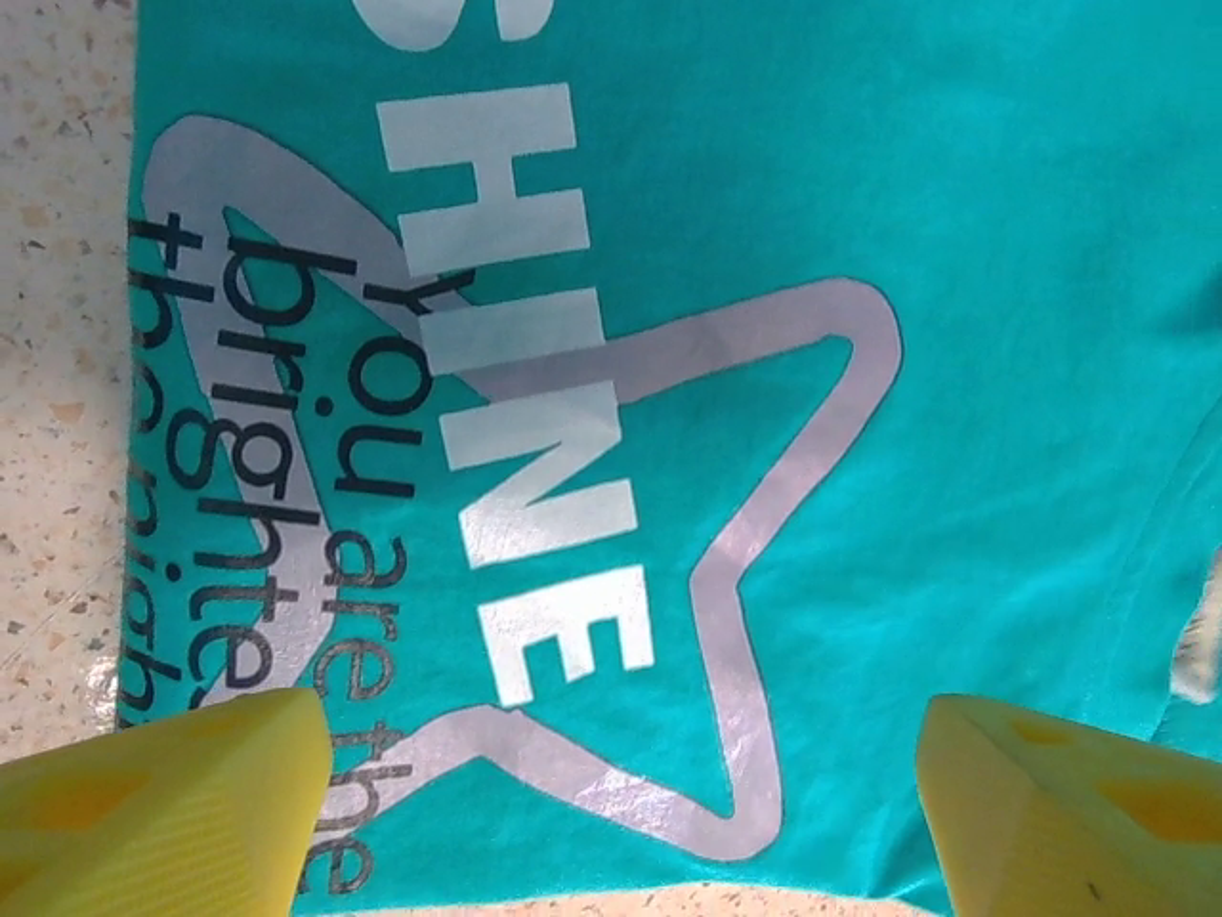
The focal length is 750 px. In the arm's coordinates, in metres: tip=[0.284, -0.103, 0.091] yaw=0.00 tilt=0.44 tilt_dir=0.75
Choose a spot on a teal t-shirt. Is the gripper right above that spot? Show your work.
Teal t-shirt: pixel (655, 392)
Where the gripper would land: (527, 583)
Error right in the image ≈ 0.026 m
Error up in the image ≈ 0.037 m
Image right, in the arm's axes = (cos(yaw), sin(yaw)) = (cos(0.00), sin(0.00)) = (1.000, 0.000)
Image up, in the arm's axes = (-sin(yaw), cos(yaw)) = (0.000, 1.000)
Move = error right × image right + error up × image up = 0.026 × (1.000, 0.000) + 0.037 × (0.000, 1.000) = (0.026, 0.037) m
Goal = tip + move = (0.284, -0.103) + (0.026, 0.037) = (0.310, -0.066) m
Length of the move = √(0.026² + 0.037²) = 0.045 m
Lined up (within 0.02 m)? 0.045 ≥ 0.02, so no
